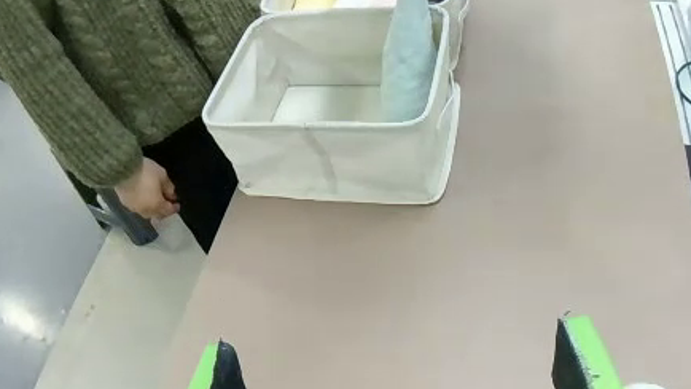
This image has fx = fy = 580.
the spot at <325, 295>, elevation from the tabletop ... 0.0 cm
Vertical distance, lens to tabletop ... 56.9 cm
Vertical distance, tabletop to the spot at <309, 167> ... 6.3 cm
